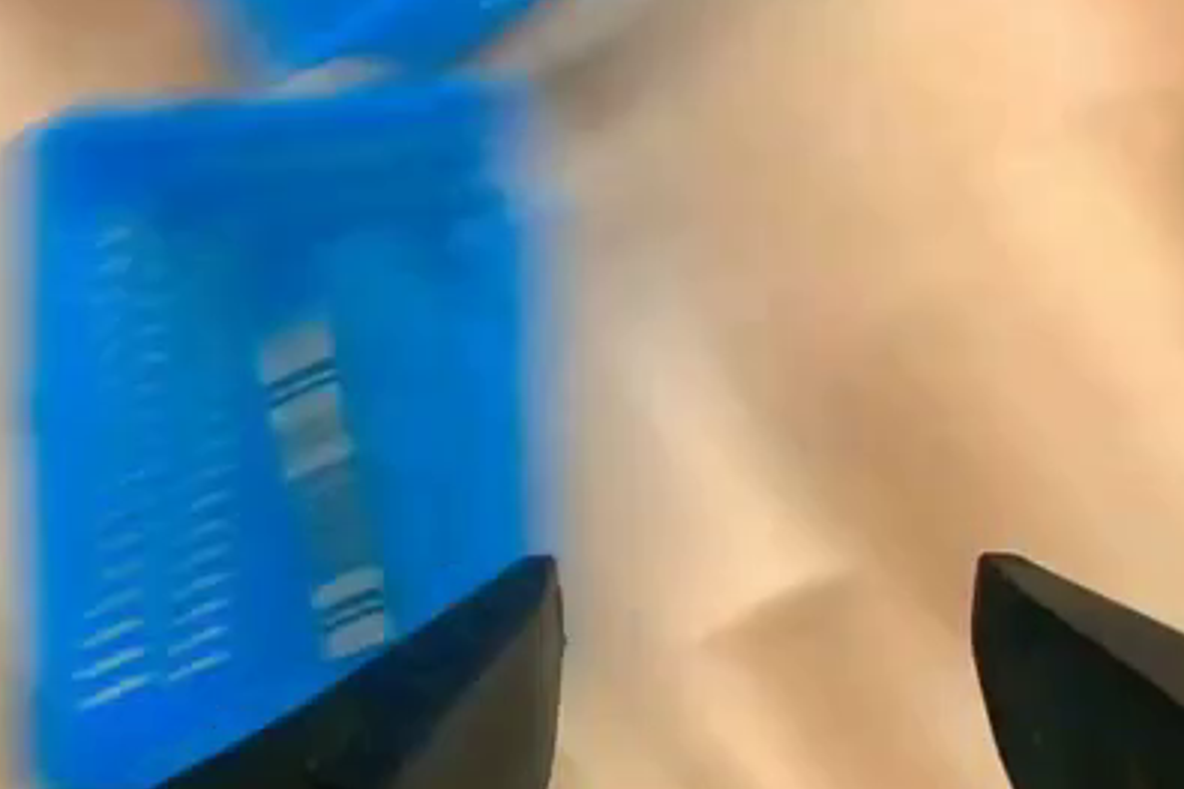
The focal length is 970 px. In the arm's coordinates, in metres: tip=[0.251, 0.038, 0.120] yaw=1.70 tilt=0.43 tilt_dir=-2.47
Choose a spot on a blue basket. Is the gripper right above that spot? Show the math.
Blue basket: at (274, 352)
Spot straight below the gripper: (857, 508)
Error right in the image ≈ -0.157 m
Error up in the image ≈ 0.040 m
Image right, in the arm's axes = (cos(yaw), sin(yaw)) = (cos(1.70), sin(1.70)) = (-0.129, 0.992)
Image up, in the arm's axes = (-sin(yaw), cos(yaw)) = (-0.992, -0.129)
Move = error right × image right + error up × image up = -0.157 × (-0.129, 0.992) + 0.040 × (-0.992, -0.129) = (-0.019, -0.161) m
Target = tip + move = (0.251, 0.038) + (-0.019, -0.161) = (0.232, -0.123) m
Length of the move = √((-0.019)² + (-0.161)²) = 0.162 m
Lined up (within 0.02 m)? 0.162 ≥ 0.02, so no
